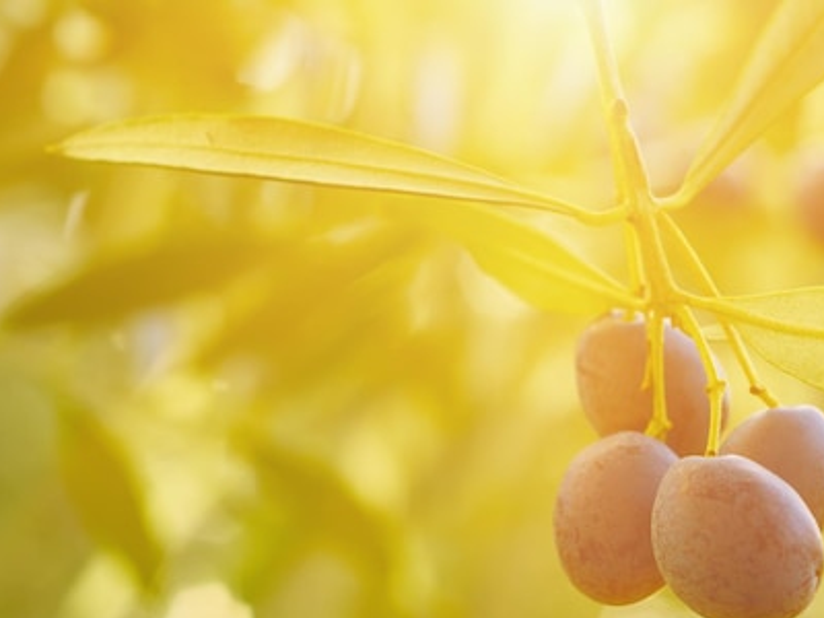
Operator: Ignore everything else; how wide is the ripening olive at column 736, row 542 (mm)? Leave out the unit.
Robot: 17
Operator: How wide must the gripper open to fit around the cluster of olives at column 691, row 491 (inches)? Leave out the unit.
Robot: 1.4
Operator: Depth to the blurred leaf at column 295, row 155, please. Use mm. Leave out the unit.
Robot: 242
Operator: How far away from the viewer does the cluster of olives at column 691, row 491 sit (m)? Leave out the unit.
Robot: 0.239
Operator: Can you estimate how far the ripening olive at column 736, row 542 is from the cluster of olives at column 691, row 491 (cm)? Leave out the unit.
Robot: 0.8
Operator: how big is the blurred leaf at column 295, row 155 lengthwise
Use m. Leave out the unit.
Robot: 0.057
